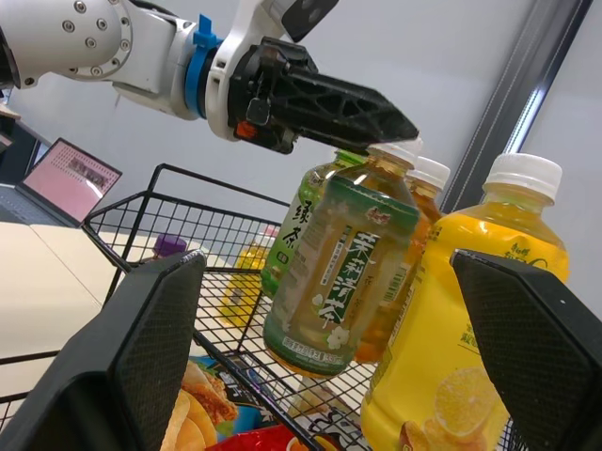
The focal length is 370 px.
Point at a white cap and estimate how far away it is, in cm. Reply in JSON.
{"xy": [538, 174], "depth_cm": 16.7}
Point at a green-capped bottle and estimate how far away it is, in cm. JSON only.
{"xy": [310, 193], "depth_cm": 29.9}
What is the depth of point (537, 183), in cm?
16.7
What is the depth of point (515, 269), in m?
0.08
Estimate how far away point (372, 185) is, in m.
0.20
